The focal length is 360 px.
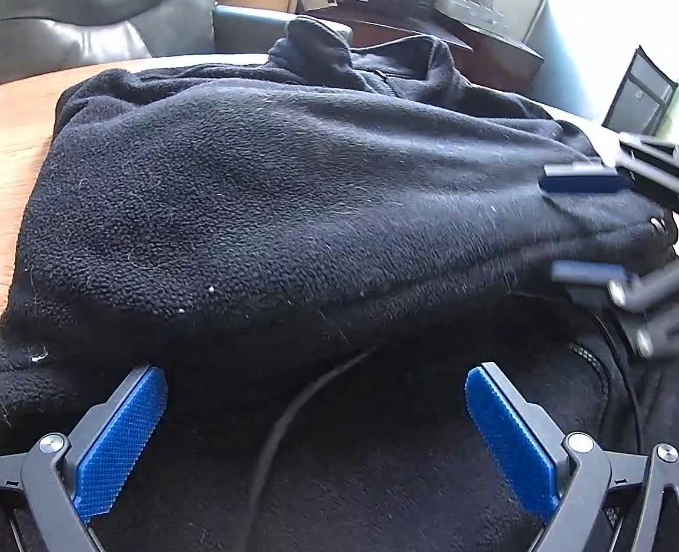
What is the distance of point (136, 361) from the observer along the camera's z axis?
3.98 inches

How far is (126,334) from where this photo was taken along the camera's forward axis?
9.5 centimetres

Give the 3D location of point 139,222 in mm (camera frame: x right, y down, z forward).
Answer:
(-65, -17, 105)

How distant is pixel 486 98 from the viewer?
1.097ft

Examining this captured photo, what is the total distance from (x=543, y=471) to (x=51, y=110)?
14.80 inches

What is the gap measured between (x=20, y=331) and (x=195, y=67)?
0.233 meters

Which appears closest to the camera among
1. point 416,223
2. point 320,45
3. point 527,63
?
point 416,223

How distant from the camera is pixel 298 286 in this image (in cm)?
10.8

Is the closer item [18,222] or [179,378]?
[179,378]

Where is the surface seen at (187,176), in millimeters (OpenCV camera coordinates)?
(-53, -35, 117)

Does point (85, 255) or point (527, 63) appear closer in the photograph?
point (85, 255)

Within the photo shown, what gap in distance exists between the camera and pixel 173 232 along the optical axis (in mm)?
107

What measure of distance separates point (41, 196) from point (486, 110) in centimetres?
38.3

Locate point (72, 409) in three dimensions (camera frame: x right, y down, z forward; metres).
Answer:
(-0.085, 0.045, 0.089)

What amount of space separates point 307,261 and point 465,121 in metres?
0.175

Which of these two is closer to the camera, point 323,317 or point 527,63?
point 323,317

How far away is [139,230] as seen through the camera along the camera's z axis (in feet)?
0.341

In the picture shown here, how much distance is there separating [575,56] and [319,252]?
6.962 feet

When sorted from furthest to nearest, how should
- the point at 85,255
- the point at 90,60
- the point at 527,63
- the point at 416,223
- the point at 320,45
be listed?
the point at 527,63, the point at 90,60, the point at 320,45, the point at 416,223, the point at 85,255

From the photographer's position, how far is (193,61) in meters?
0.288

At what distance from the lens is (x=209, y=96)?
138 mm

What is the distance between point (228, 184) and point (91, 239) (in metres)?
0.051

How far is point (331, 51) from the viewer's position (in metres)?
0.268
